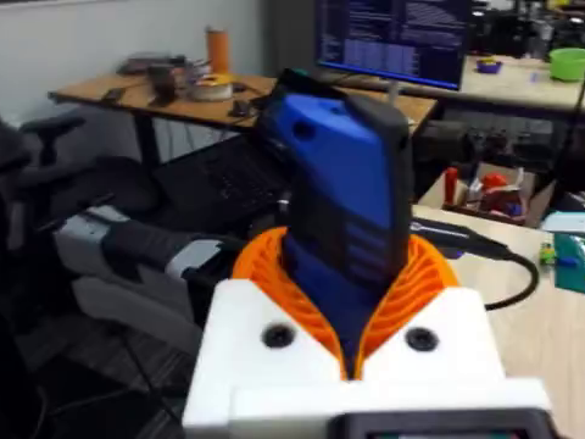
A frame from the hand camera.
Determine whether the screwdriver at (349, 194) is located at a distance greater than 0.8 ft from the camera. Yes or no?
no
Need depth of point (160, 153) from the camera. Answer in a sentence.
The camera's distance to point (160, 153) comes out to 9.1 ft.
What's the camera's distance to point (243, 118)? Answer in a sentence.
Point (243, 118) lies at roughly 5.5 ft from the camera.
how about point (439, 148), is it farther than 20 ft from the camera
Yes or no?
no
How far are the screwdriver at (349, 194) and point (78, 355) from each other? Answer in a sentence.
A straight line from the screwdriver at (349, 194) to point (78, 355) would be 6.3 ft long.
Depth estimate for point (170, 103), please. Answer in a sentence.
From the viewpoint of this photo, point (170, 103) is 6.1 ft away.
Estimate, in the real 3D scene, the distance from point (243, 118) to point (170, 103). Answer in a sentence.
The distance of point (243, 118) from point (170, 103) is about 1.2 ft.
